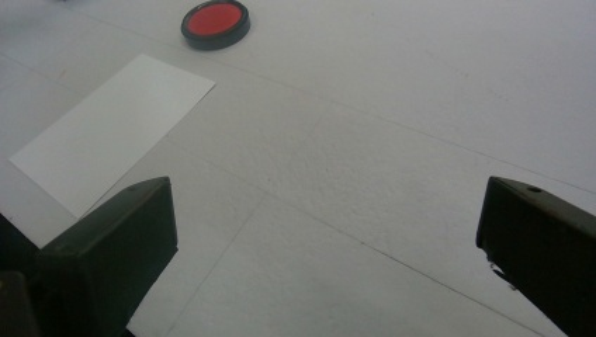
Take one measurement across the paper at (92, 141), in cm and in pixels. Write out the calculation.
Physical span ≈ 14.5 cm
Edge pixels: (44, 188), (171, 66)
Apparent span = sqrt((171 - 44)^2 + (188 - 66)^2) = 176 px
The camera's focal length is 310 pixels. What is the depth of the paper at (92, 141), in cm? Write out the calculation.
Depth = focal length * physical span / apparent span = 310 * 14.5 / 176 = 25.5 cm
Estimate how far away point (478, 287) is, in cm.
15.8
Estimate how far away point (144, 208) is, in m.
0.074
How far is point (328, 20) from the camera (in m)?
0.299
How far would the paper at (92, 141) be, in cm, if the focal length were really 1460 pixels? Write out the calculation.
Depth = focal length * physical span / apparent span = 1460 * 14.5 / 176 = 120.3 cm
